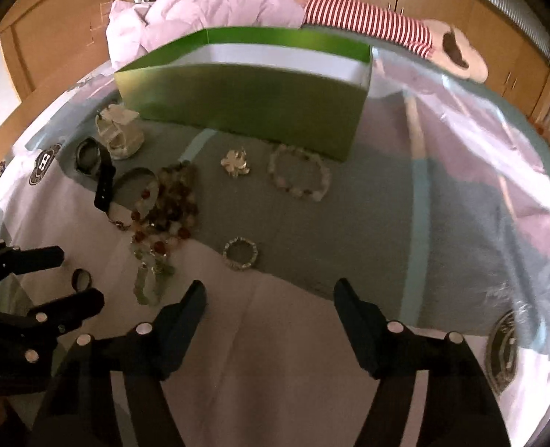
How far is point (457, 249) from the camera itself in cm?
14.0

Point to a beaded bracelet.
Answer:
(299, 176)

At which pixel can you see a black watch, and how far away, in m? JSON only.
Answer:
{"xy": [93, 161], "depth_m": 0.188}

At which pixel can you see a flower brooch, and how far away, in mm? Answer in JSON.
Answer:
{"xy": [236, 161], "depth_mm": 170}

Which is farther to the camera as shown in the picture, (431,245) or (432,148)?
(432,148)

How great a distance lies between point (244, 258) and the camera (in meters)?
0.139

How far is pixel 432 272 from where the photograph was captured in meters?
0.132

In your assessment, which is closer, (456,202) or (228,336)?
(228,336)

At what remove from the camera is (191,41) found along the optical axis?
255 millimetres

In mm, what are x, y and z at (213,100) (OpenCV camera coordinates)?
(-54, -110, 175)

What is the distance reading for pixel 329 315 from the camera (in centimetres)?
12.1

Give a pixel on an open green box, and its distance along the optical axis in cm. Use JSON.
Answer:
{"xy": [244, 95], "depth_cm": 16.1}

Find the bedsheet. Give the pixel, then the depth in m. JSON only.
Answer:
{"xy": [439, 190], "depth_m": 0.167}

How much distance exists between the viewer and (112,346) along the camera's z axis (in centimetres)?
6.0

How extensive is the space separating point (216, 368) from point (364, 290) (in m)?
0.099

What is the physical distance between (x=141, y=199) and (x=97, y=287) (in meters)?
0.077

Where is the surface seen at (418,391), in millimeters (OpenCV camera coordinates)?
(92, 106, 91)

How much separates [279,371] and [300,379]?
13 mm

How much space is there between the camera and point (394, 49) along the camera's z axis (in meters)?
0.494

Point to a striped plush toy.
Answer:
(380, 22)

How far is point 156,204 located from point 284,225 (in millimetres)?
96

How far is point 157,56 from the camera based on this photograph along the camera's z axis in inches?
8.47

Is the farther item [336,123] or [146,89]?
[146,89]
